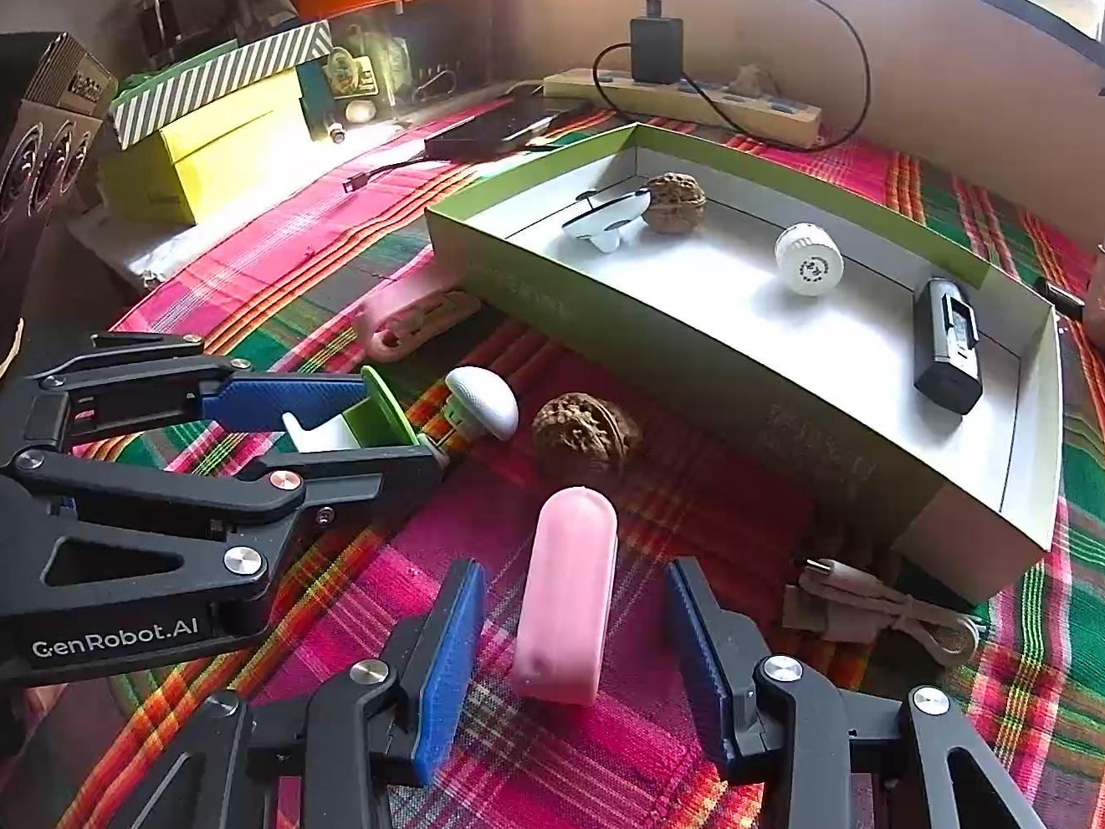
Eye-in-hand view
Quick check: how far is the walnut at 584,438 from the pink oblong case at 565,601 (metres)? Leave out the unit.
0.043
the walnut at 584,438 vs the pink oblong case, which is further away
walnut
I need the width of the pink oblong case. In metres, please. Leave out the unit.
0.018
How broad is the walnut at 584,438 (metres)? Leave out the unit.
0.027
